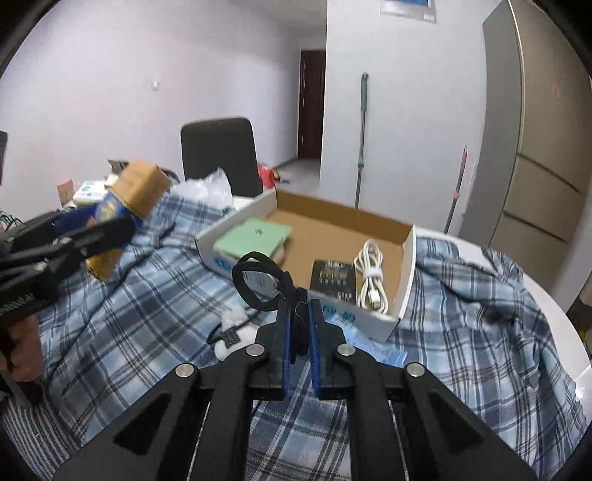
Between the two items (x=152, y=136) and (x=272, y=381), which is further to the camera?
(x=152, y=136)

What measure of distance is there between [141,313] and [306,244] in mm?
233

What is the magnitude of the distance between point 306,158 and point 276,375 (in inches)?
169.42

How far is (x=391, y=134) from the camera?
3.537 ft

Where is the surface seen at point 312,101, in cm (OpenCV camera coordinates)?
(30.3, -254.7, 339.0)

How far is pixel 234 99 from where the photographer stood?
82.88 inches

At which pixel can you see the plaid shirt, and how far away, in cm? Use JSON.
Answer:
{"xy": [155, 296], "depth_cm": 22.5}

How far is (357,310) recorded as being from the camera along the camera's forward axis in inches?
7.17

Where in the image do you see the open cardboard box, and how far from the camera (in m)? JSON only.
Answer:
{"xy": [327, 231], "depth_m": 0.351}

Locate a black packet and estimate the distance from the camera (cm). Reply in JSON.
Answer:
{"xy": [333, 281], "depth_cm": 23.2}

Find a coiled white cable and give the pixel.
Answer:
(370, 281)

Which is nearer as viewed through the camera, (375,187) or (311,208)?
(311,208)

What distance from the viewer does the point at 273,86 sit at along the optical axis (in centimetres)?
265.8

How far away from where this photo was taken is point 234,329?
0.171m

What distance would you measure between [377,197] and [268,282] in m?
1.243

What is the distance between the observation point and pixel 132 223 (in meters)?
0.117

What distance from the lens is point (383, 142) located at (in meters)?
1.117

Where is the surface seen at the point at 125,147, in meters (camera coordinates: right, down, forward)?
(-1.231, -0.724, 1.191)

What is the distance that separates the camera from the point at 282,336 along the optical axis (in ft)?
0.291

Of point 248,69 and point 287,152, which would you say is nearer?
point 248,69

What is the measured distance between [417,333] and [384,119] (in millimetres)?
1222
